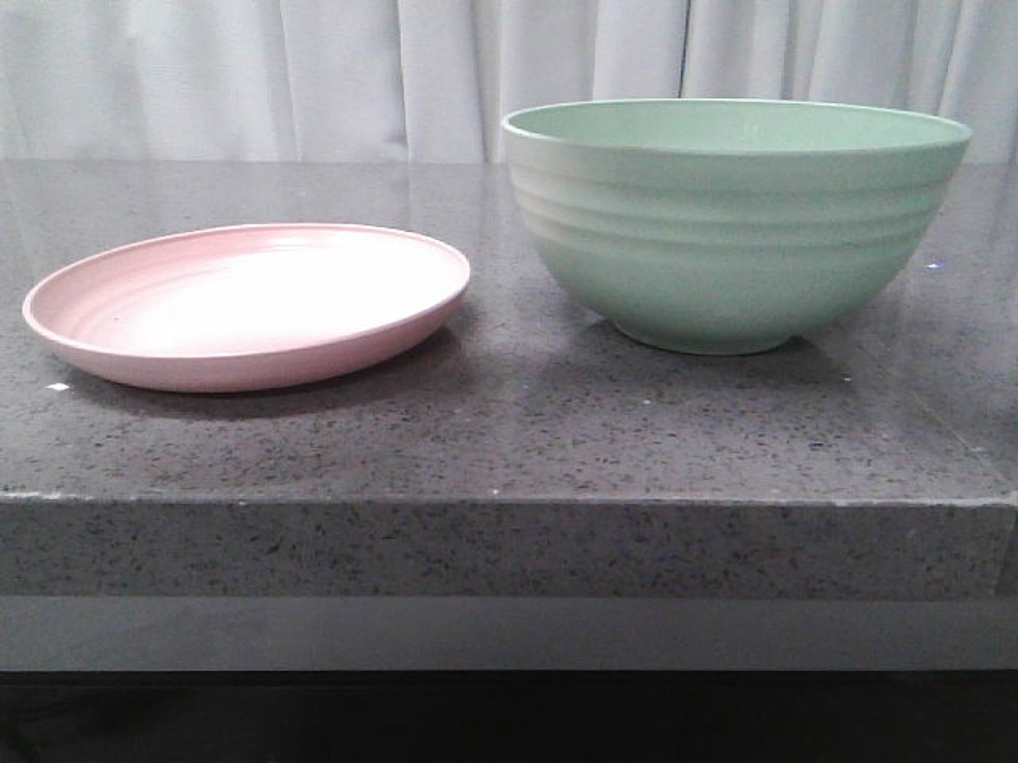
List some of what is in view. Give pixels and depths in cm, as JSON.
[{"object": "pink plate", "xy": [145, 315], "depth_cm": 39.4}, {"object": "white curtain", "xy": [81, 80], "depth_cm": 80.4}]
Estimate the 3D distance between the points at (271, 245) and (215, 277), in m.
0.038
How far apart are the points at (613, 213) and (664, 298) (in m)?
0.039
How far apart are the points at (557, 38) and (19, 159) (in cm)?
59.0
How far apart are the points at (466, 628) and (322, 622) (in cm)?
5.4
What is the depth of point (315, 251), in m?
0.459
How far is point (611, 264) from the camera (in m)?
0.307
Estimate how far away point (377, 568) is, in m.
0.260
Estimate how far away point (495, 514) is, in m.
0.252
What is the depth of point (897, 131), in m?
0.377
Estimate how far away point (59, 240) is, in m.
0.866
